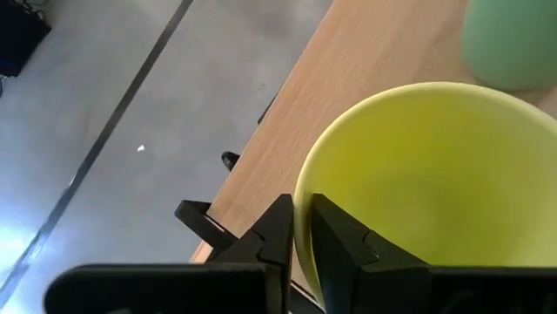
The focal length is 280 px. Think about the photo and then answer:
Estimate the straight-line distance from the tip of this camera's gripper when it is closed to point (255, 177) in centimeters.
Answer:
8.4

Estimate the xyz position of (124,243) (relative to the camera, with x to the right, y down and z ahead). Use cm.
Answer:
(-76.4, 41.4, 137.4)

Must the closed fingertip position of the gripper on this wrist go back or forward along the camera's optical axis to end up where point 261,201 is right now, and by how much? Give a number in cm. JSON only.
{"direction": "forward", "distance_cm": 7.6}

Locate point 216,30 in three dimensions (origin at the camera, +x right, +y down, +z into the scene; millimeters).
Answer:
(-319, -642, 1397)

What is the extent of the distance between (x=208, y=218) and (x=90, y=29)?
209.2 cm

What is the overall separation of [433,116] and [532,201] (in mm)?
49

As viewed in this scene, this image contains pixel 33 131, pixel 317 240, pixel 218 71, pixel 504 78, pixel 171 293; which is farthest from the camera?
pixel 33 131

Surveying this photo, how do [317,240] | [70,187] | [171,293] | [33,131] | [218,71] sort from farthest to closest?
1. [33,131]
2. [70,187]
3. [218,71]
4. [317,240]
5. [171,293]

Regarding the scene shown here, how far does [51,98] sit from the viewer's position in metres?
1.754

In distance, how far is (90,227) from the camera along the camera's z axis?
146.9 cm

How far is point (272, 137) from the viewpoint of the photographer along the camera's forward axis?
19.0 centimetres

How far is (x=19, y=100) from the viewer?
186.2cm

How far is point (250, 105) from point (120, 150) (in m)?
0.765

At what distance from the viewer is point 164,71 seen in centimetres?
146.1

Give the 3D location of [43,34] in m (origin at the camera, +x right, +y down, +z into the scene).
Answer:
(-1.624, -0.856, 1.916)

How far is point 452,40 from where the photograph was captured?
166mm

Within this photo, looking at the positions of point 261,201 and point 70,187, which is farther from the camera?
point 70,187

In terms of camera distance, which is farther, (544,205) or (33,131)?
(33,131)

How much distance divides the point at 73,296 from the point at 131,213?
1549 millimetres

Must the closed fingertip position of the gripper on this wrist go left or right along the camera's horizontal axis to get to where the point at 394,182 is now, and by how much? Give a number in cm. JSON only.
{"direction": "right", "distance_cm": 4.7}

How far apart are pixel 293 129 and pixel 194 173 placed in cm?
119.4

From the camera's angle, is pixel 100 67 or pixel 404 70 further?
pixel 100 67

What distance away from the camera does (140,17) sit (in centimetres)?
160.6

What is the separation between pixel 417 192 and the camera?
141 millimetres

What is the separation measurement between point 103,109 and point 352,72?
69.54 inches

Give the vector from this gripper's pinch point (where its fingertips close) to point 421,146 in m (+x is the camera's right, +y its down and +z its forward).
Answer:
(0.052, -0.025, 0.014)

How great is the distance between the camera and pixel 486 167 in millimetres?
117
